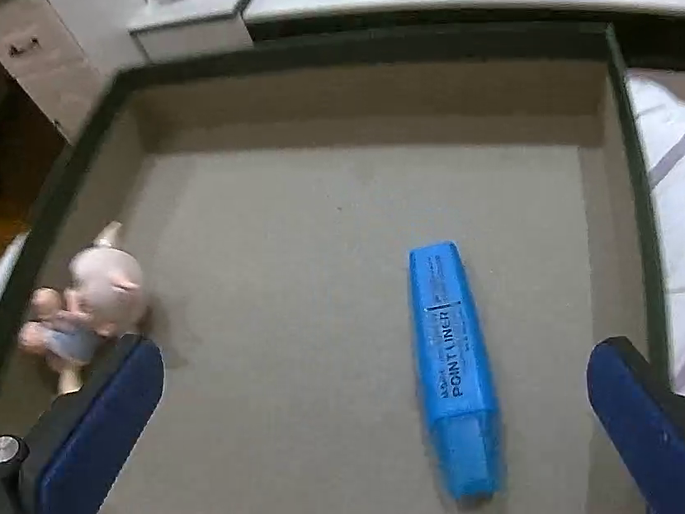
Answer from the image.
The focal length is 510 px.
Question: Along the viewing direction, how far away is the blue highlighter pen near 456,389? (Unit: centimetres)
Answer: around 17.0 centimetres

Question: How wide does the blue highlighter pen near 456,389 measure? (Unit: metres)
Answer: around 0.026 metres

